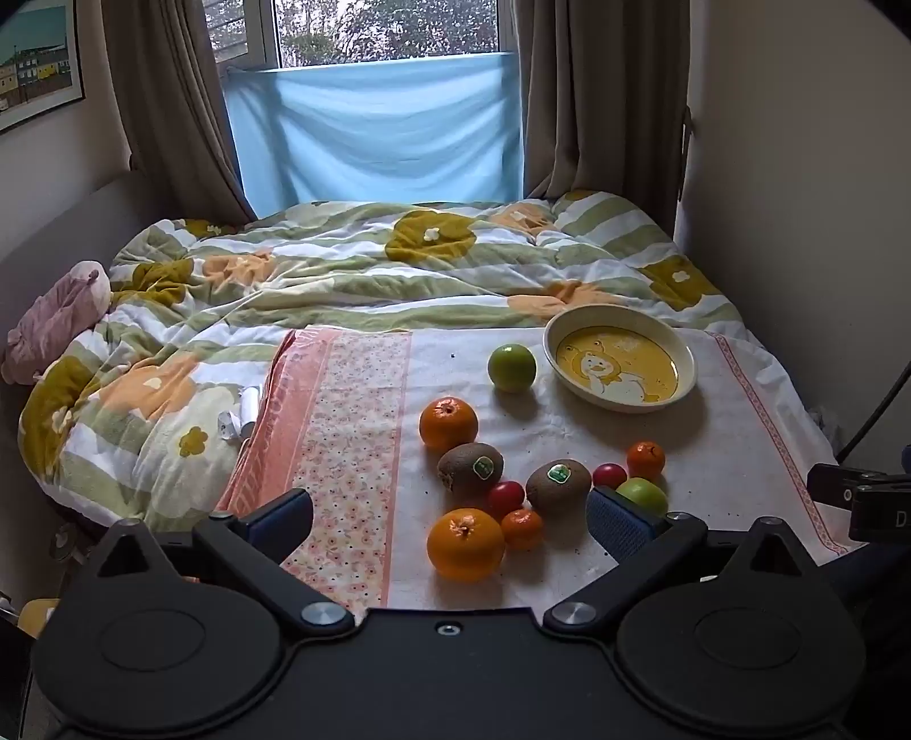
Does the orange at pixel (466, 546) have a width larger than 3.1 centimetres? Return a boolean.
true

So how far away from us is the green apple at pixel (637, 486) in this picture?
roughly 33.9 centimetres

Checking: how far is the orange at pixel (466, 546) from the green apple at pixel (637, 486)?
roughly 15.7 centimetres

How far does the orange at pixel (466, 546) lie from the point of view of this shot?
roughly 31.1 centimetres

